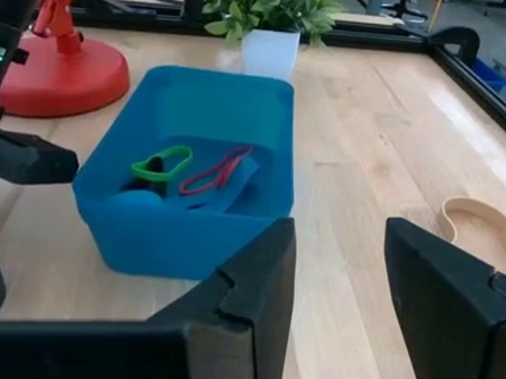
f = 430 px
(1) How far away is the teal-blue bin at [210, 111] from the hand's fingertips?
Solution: Roughly 0.313 m
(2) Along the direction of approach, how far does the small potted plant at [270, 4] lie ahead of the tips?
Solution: Roughly 0.382 m
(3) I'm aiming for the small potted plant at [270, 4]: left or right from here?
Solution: Left
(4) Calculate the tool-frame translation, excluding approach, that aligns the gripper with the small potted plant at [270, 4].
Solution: 0.040 m left, then 0.053 m up
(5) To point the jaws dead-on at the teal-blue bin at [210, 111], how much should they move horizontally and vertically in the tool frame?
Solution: 0.092 m left, then 0.041 m down
